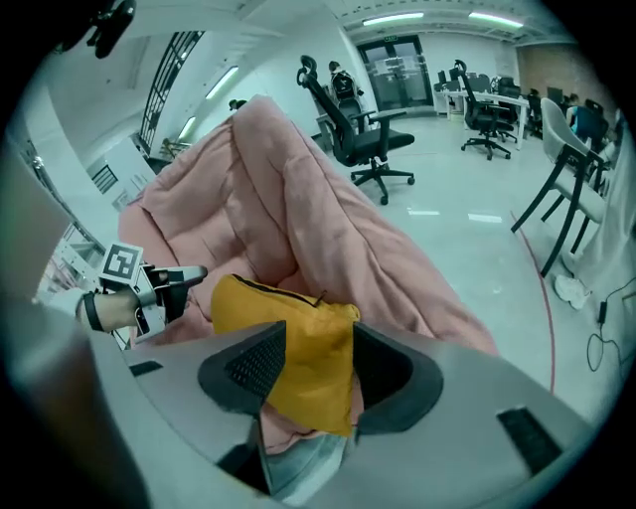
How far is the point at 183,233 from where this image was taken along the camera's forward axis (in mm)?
365

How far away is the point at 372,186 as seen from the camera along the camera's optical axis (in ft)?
4.374

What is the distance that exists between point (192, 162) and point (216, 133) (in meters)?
0.105

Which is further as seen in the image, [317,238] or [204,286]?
[204,286]

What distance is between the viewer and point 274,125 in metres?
0.245

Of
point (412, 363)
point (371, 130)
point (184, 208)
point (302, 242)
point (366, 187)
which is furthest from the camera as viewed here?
point (366, 187)

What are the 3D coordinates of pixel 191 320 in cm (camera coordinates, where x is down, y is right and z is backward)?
(20.0, -36.7, -33.7)

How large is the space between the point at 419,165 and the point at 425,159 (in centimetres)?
19.3

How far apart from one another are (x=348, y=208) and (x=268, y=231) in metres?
0.253

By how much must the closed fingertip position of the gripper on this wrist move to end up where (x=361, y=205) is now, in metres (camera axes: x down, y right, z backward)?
(-0.109, 0.059, -0.064)

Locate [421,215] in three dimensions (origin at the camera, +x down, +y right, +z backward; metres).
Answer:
(-0.266, 0.758, -0.942)

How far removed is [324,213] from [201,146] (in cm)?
42.4

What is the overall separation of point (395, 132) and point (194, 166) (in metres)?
1.242

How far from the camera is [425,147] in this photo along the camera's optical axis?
1498 millimetres

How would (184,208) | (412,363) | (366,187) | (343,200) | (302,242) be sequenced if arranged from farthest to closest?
(366,187) → (184,208) → (302,242) → (343,200) → (412,363)

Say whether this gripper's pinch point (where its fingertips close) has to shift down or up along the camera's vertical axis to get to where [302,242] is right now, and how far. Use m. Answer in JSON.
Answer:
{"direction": "up", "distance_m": 0.068}

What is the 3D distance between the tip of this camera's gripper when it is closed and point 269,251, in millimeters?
295

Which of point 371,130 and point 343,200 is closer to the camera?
point 343,200

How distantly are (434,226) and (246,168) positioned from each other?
1.104 metres

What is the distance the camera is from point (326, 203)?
0.190m

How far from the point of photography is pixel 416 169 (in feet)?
4.164

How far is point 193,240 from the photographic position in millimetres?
371

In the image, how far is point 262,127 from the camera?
10.16 inches

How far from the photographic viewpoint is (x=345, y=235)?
0.544ft

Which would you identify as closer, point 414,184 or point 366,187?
point 414,184

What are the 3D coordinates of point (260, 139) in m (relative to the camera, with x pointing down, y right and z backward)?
(-0.241, -0.121, -0.266)

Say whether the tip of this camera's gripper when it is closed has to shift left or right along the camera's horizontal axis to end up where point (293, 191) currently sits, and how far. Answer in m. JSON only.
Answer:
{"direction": "left", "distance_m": 0.031}
